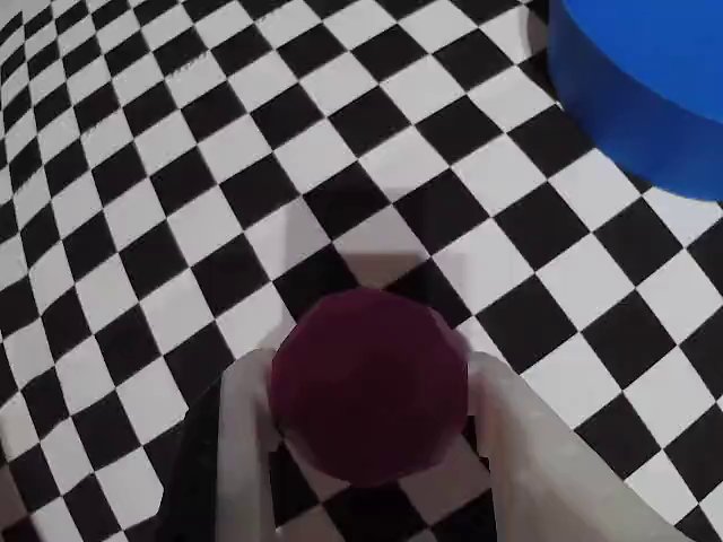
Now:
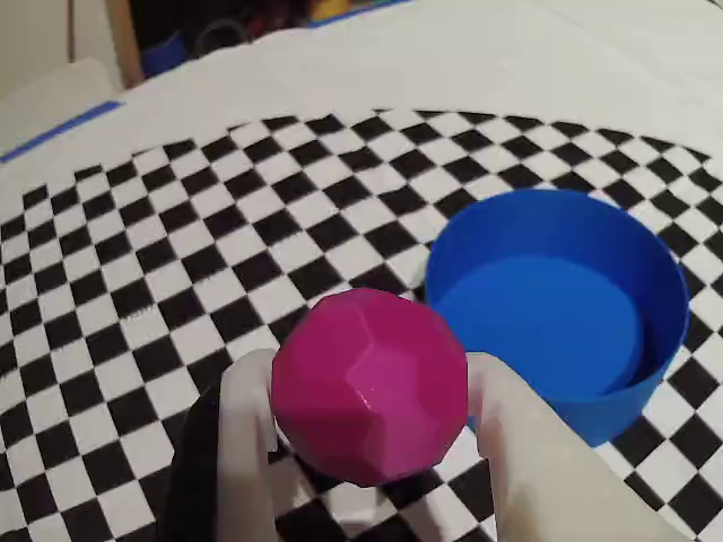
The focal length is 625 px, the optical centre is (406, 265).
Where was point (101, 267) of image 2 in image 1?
[142, 28]
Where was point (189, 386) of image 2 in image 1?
[254, 136]
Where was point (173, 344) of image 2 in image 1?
[233, 91]
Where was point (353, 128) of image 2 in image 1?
out of view
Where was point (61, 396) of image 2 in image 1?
[95, 184]
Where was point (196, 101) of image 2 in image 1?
out of view
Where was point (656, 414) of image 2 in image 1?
out of view
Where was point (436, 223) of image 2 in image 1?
out of view
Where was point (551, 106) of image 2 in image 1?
out of view
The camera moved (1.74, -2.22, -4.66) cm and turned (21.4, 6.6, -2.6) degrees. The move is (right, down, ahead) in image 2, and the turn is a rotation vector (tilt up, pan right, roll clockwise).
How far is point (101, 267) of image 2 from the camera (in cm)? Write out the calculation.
Match in image 1: (142, 28)
Lens distortion: too large to triangulate
Estimated depth ≈ 28.3 cm
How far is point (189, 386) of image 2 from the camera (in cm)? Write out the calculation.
Match in image 1: (254, 136)
Lens distortion: too large to triangulate
Estimated depth ≈ 23.7 cm
